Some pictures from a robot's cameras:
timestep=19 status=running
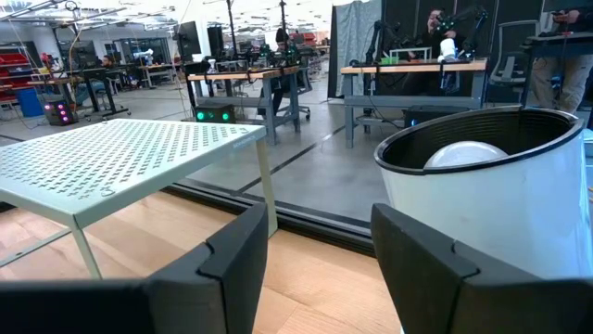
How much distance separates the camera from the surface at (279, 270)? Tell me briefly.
0.35 m from the camera.
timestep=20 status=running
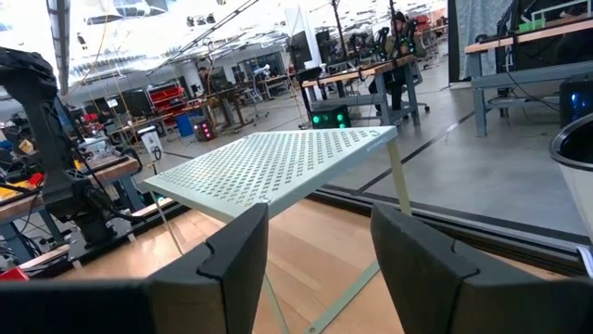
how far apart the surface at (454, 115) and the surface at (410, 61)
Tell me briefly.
~0.93 m
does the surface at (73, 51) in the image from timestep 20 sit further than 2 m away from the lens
Yes
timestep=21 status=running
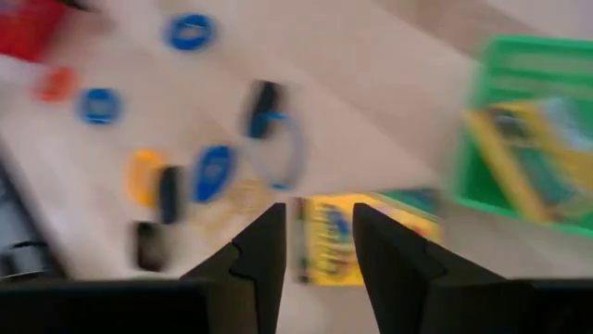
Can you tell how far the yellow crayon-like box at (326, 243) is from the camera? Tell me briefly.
Roughly 0.25 m.
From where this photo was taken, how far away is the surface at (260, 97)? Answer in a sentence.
The depth is 0.29 m.
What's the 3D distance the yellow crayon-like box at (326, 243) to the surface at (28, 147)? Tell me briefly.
Around 0.42 m, point to point.
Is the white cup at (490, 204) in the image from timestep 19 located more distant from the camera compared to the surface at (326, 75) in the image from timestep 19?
No
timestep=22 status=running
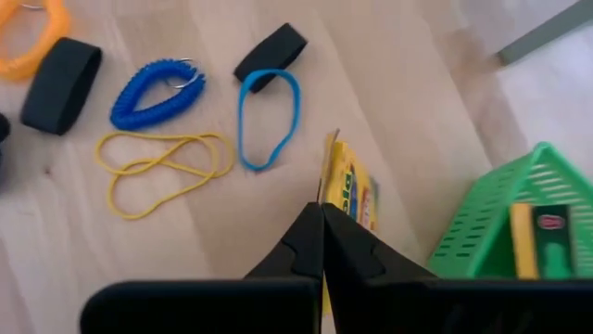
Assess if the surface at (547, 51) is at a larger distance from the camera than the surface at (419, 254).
Yes
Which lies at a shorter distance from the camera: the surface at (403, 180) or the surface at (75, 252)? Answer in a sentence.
The closer one is the surface at (75, 252).
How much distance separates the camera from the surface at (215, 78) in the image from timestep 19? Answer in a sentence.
The surface at (215, 78) in the image from timestep 19 sits about 3.23 m away.
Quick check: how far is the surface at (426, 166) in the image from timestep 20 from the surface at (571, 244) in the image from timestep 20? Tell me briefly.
approx 2.44 m
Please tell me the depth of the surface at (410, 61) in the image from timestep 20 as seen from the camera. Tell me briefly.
Roughly 3.33 m from the viewpoint.
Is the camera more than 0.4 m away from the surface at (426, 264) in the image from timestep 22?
No
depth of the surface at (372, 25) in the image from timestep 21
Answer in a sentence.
It's about 0.28 m away.
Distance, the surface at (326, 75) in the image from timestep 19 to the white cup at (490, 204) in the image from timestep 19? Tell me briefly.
Looks like 6.37 m.
